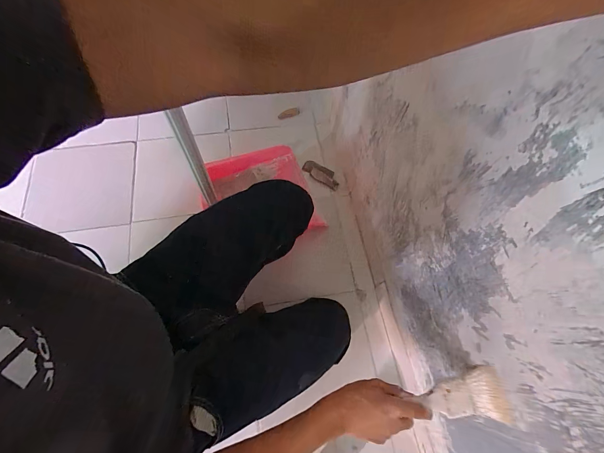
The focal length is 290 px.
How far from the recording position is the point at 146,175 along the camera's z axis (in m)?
0.908

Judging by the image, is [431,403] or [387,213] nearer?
[431,403]

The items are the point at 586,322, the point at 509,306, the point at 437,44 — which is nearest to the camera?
the point at 437,44

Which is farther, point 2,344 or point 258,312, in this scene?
point 258,312

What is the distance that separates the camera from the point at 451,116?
39.6 centimetres

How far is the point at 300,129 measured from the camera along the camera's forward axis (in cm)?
104.4

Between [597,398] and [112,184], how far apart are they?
1127 millimetres

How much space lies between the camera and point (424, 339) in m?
0.566

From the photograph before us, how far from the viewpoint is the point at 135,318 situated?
1.124 feet

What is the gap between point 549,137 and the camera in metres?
0.274

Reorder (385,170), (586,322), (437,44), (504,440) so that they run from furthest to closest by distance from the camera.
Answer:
(385,170), (504,440), (586,322), (437,44)

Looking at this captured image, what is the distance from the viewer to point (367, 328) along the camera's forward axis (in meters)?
0.759

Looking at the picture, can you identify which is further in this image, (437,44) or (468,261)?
(468,261)

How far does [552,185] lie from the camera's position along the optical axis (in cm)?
27.9

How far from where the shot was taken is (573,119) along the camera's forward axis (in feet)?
0.829

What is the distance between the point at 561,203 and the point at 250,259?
476 millimetres

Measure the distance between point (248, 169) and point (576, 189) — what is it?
780 mm

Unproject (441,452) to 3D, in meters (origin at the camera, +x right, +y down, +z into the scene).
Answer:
(0.272, 0.440, 0.555)

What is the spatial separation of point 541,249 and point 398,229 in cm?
30.7

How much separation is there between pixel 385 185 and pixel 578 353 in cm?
41.4

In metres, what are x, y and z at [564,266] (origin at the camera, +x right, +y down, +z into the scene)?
(0.254, 0.039, 0.276)

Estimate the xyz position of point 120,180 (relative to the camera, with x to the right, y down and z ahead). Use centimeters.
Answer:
(-58.0, -14.6, 90.9)

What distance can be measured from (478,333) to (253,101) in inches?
34.50
